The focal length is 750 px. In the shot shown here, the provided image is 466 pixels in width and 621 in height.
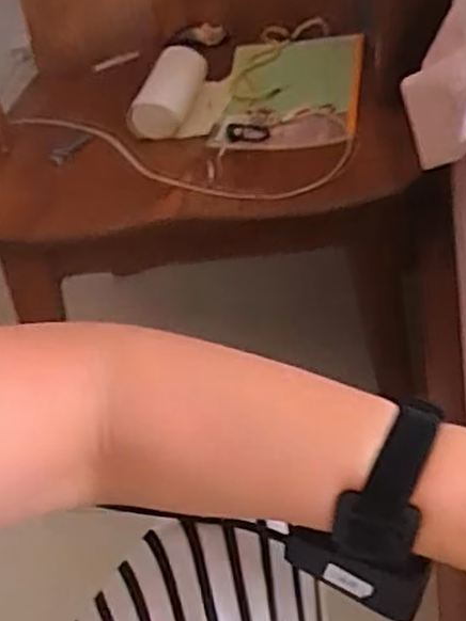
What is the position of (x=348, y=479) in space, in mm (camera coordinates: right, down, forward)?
(49, 71, 305)

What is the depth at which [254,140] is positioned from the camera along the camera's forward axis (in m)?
0.943

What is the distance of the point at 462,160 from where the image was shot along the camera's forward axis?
2.249 ft

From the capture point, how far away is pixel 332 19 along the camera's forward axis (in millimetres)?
1087

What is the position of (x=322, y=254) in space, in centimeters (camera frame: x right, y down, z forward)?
(10.4, -6.3, 86.5)

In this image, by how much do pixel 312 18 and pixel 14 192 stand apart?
0.480 meters

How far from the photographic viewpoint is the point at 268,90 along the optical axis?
103.1cm

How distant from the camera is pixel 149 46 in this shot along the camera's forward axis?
1.180m

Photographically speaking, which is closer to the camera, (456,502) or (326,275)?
(456,502)

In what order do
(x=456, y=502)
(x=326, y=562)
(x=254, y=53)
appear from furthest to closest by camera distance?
(x=254, y=53) > (x=326, y=562) > (x=456, y=502)

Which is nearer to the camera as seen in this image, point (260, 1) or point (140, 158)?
point (140, 158)

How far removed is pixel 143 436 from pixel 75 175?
698mm

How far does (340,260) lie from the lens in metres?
0.864

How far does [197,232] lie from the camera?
860 millimetres

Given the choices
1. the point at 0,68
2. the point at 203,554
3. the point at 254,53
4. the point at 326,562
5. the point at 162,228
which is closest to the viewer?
the point at 326,562

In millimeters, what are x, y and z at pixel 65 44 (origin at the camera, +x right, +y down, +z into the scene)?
(-242, -387, 1174)

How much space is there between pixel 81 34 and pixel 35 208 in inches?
14.14

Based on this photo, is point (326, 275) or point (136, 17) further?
point (136, 17)

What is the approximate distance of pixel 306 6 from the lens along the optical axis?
43.13 inches

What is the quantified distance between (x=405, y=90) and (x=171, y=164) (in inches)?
12.13

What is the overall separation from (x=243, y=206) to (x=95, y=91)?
44.0 cm

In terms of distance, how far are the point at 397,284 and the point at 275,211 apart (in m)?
0.164

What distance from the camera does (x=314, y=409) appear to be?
1.043 feet
